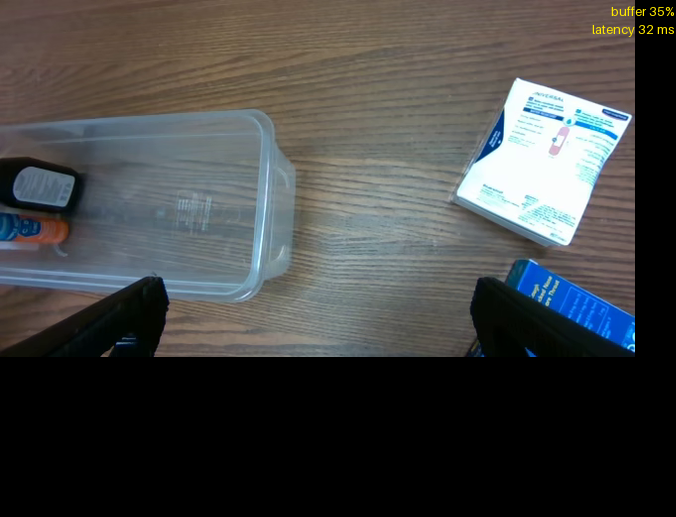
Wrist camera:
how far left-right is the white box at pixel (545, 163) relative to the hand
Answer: right by 16.8 cm
